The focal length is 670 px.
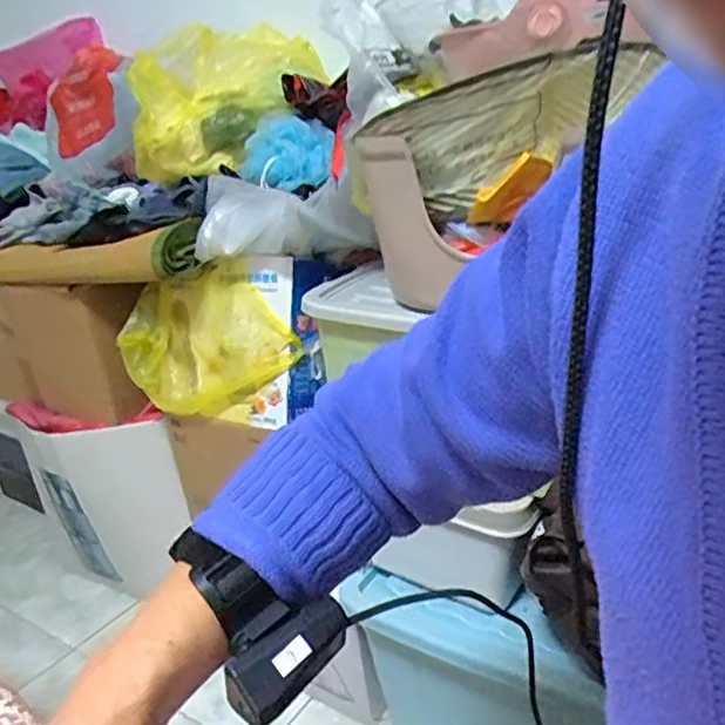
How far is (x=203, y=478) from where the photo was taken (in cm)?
117.9

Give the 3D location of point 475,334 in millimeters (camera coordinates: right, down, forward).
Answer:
(53, -13, 313)

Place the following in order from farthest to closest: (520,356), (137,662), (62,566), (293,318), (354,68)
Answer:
(62,566), (293,318), (354,68), (137,662), (520,356)

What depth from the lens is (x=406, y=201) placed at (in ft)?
2.474

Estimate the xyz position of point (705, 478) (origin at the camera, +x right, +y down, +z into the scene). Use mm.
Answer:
(91, 31, 177)

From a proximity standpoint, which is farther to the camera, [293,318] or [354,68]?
[293,318]

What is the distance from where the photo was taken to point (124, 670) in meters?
0.319

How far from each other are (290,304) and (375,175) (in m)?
0.273

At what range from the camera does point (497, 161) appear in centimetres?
68.4

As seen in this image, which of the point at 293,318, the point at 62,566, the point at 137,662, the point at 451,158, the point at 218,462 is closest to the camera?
the point at 137,662

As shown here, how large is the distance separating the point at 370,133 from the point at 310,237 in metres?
0.220

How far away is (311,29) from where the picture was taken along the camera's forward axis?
1101 millimetres

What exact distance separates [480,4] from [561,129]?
0.377 meters

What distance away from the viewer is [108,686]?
31.7 cm

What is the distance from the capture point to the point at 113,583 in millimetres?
1413

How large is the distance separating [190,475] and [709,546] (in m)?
1.064

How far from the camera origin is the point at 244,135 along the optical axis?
3.134 feet

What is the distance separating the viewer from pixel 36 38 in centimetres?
164.1

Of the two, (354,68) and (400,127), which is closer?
(400,127)

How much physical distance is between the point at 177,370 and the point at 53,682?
647 mm

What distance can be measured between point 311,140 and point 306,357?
303 millimetres

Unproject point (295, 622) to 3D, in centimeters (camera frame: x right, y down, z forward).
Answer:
(-3.6, 13.8, 35.4)

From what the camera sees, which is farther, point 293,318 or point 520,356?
point 293,318
